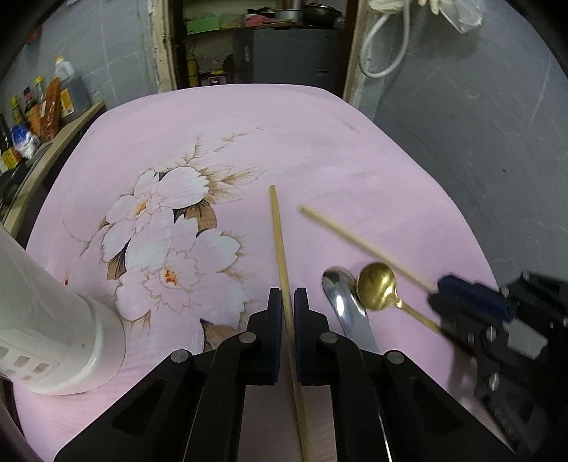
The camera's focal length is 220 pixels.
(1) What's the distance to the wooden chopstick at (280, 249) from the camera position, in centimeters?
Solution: The wooden chopstick at (280, 249) appears at a camera distance of 13.9 cm.
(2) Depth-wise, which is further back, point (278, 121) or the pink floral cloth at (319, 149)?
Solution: Comparing the pink floral cloth at (319, 149) and point (278, 121), the more distant object is point (278, 121).
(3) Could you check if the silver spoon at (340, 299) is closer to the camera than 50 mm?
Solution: no
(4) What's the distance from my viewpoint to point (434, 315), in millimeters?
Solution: Looking through the camera, point (434, 315) is about 111 mm away.
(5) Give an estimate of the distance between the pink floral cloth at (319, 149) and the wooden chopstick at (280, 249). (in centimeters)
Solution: The distance of the pink floral cloth at (319, 149) from the wooden chopstick at (280, 249) is about 11.8 cm.
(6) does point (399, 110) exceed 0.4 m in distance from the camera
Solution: yes
